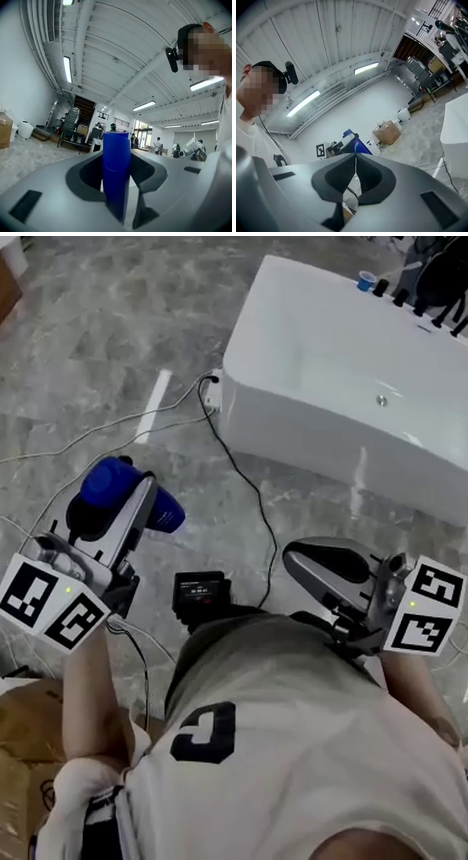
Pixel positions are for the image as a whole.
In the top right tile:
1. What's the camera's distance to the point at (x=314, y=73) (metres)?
It's roughly 1.56 m from the lens.
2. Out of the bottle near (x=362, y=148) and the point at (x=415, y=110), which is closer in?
Going with the bottle near (x=362, y=148).
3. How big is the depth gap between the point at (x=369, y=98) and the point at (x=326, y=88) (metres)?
Around 1.12 m deeper.
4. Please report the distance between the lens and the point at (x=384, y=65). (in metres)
It's roughly 3.07 m from the lens.
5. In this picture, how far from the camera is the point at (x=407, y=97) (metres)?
Looks like 3.39 m.
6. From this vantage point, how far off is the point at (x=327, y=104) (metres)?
The point at (x=327, y=104) sits about 2.67 m away.
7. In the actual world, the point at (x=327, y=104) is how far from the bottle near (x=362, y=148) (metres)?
Roughly 2.69 m in a straight line.
